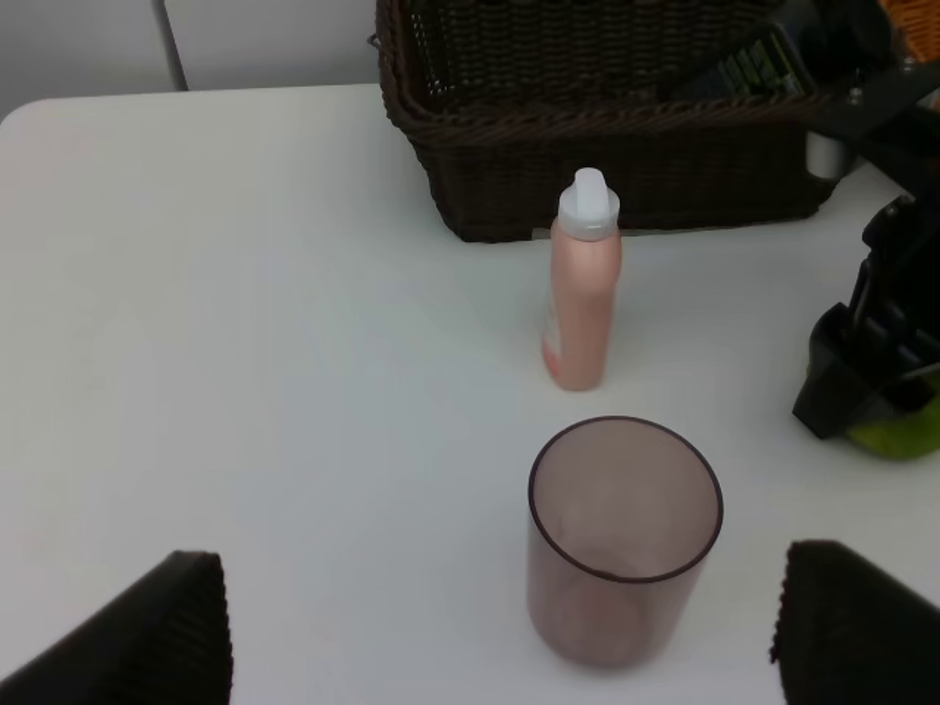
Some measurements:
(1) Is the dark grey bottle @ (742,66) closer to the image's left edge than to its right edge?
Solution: No
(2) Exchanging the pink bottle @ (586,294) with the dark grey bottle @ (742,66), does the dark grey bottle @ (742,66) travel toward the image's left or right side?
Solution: Left
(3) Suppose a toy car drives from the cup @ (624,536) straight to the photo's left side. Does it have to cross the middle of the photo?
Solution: Yes
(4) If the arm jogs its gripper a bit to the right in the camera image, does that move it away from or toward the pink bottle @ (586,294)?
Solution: Toward
